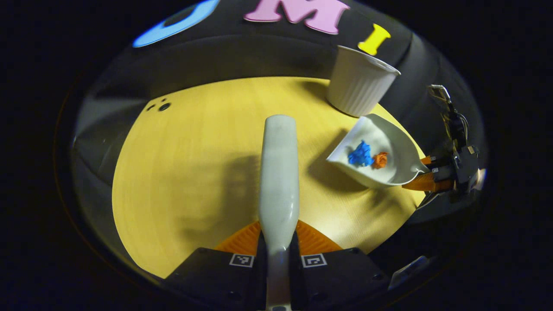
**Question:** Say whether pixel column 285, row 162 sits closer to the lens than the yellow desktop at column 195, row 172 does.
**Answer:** Yes

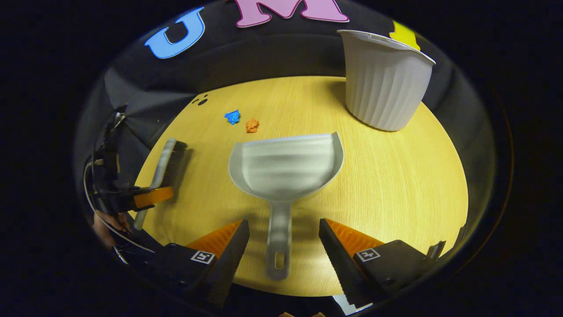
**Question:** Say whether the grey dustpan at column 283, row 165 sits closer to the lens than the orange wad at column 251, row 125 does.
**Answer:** Yes

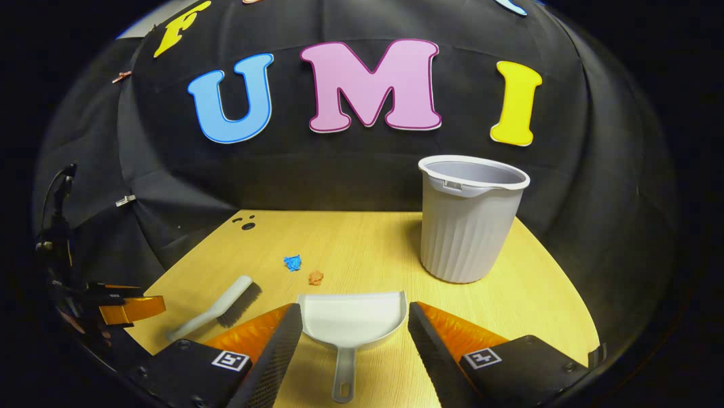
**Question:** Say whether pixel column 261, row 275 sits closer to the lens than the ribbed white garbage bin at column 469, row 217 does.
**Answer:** No

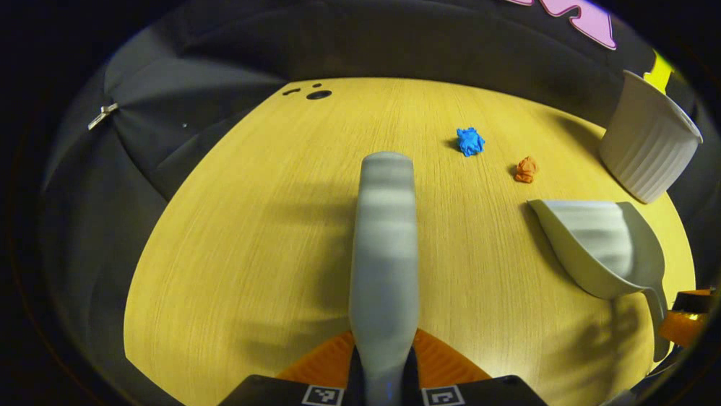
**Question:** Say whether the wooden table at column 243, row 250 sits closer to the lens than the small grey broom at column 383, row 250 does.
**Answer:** No

